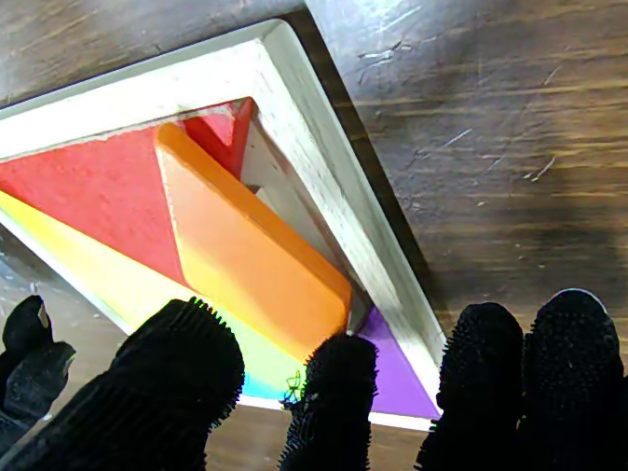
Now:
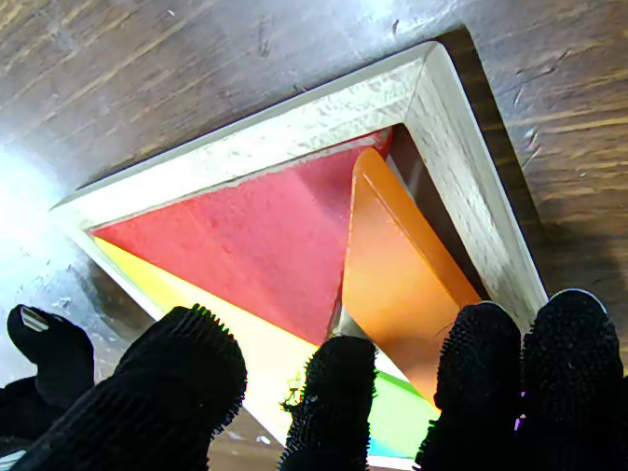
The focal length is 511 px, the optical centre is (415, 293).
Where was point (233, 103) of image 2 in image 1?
[99, 56]
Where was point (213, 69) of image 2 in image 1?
[75, 20]
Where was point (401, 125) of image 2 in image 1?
[249, 98]
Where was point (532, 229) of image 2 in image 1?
[388, 202]
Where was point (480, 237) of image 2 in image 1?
[333, 206]
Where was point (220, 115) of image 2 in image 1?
[87, 66]
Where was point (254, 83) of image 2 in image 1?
[117, 38]
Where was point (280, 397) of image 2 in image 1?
hidden
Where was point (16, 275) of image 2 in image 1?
out of view
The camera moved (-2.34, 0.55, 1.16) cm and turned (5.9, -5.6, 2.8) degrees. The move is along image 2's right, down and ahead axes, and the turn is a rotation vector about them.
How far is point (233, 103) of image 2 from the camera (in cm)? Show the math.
Same point in image 1: (99, 56)
Lens distortion: small
Corrected for the turn = (99, 56) rotated by (-5.9, 5.6, -2.8) degrees = (166, 141)
Disparity in x = 166 − 233 = -67 px
Pixels from centre = 166 − 415 = -249 px
Depth = (focal length × move right − pixels from centre × move ahead) / disparity = (511 × (-2.34) − (-249) × 1.16) / (-67) = (-1195.74 − (-288.84)) / (-67) = -906.9 / (-67) = 13.5 cm
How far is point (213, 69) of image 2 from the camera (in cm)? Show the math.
Same point in image 1: (75, 20)
Lens distortion: small
Corrected for the turn = (75, 20) rotated by (-5.9, 5.6, -2.8) degrees = (146, 111)
Disparity in x = 146 − 213 = -67 px
Pixels from centre = 146 − 415 = -269 px
Depth = (focal length × move right − pixels from centre × move ahead) / disparity = (511 × (-2.34) − (-269) × 1.16) / (-67) = (-1195.74 − (-312.04)) / (-67) = -883.7 / (-67) = 13.2 cm
